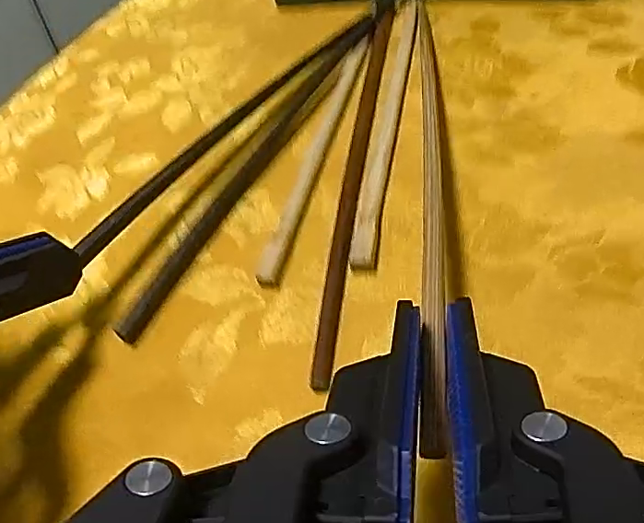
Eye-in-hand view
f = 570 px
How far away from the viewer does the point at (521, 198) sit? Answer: 18.7 cm
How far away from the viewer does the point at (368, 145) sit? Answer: 22.6 cm
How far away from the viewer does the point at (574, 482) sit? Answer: 6.6 cm
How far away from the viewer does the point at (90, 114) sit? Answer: 32.1 cm
